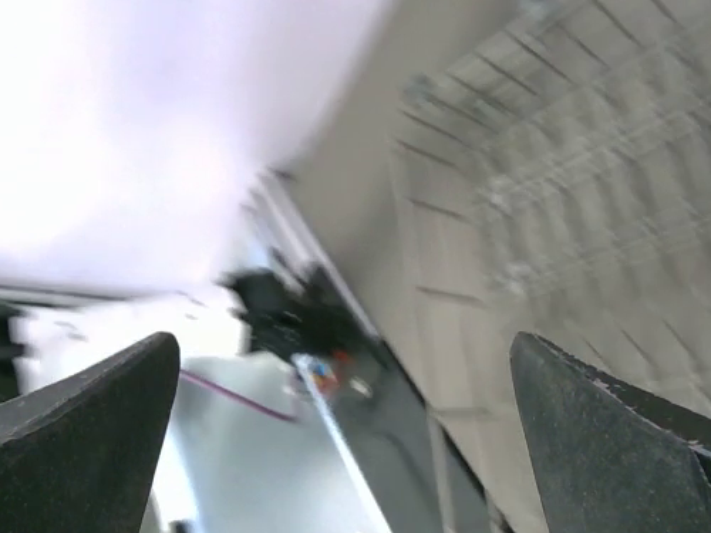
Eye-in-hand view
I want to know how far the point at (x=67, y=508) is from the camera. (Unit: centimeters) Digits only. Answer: 9.1
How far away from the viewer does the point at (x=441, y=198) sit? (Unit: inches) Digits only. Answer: 22.7
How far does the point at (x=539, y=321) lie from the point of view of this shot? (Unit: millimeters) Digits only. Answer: 475
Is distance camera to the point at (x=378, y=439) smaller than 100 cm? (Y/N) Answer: Y
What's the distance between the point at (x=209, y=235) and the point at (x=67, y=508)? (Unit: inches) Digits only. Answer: 32.7
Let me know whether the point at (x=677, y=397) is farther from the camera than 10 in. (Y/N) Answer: Y
